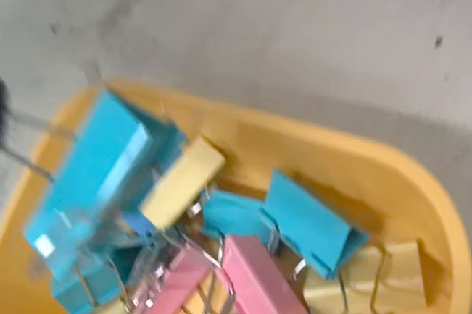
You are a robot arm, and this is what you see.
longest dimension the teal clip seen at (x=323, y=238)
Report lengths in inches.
1.9 inches

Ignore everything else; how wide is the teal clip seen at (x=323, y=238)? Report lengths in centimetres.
2.4 centimetres

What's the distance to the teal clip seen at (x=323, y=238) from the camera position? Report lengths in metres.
0.216 metres

